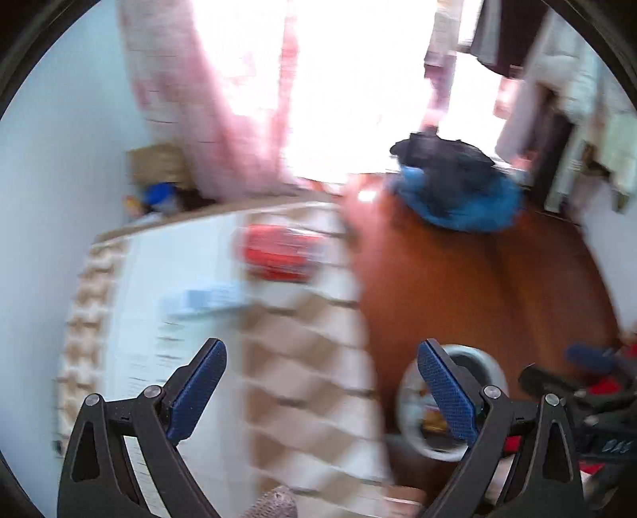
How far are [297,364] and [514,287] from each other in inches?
40.79

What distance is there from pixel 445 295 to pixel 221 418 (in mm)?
825

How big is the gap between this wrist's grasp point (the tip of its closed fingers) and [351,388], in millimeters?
186

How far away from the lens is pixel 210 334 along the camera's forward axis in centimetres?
30.9

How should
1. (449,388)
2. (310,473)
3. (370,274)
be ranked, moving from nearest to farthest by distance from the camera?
(449,388) < (310,473) < (370,274)

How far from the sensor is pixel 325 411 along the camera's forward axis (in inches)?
10.21

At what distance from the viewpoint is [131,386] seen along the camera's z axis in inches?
10.16

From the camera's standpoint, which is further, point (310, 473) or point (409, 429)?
point (409, 429)

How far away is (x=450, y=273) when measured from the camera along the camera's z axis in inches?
34.18

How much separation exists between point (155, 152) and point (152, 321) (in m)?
0.917

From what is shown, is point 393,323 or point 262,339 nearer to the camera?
point 262,339

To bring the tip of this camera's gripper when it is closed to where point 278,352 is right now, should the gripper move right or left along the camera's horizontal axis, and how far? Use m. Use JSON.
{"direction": "left", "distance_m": 0.053}

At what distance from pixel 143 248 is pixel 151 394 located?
1.473 feet

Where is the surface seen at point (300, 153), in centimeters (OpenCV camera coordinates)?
(-7.8, -47.3, 91.5)

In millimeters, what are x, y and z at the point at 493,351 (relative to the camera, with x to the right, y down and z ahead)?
(633, 297, 695)

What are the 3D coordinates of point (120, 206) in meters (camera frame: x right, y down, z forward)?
(-0.879, -0.279, 0.783)

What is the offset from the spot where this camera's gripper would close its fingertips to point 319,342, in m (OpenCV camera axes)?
(0.000, 0.059, 0.176)

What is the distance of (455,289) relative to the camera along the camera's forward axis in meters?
0.832

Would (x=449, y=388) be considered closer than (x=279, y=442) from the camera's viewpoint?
Yes

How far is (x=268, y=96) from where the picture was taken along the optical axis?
0.666 meters

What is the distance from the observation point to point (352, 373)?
0.285 meters

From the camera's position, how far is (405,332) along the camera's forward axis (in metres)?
0.754

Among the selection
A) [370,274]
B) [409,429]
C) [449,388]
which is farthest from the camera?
[370,274]

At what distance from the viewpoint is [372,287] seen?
84.4 centimetres

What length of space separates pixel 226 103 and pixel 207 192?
501 mm

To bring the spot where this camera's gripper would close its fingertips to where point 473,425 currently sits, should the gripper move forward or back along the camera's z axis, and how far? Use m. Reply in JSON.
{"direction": "back", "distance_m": 0.074}

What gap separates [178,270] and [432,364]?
0.398 metres
